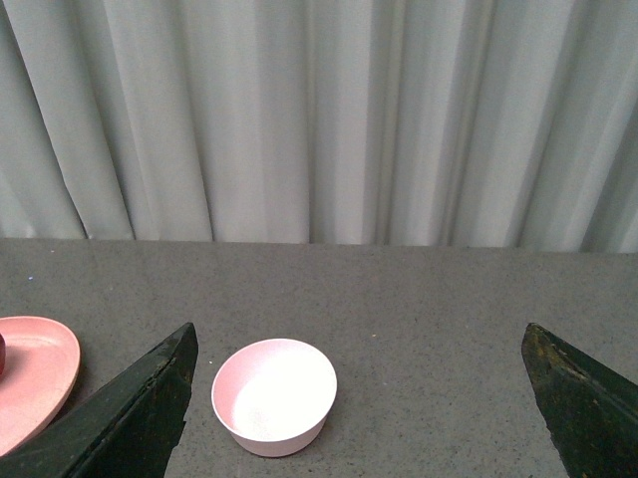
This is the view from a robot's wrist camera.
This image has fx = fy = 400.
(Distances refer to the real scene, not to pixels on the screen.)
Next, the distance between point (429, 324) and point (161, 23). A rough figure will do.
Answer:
~53 cm
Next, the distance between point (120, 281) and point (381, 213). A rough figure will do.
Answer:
~45 cm
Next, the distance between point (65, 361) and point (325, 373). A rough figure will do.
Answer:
~31 cm
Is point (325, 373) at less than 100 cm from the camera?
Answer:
Yes
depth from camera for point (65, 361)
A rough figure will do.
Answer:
~46 cm
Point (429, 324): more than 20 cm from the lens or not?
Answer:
Yes
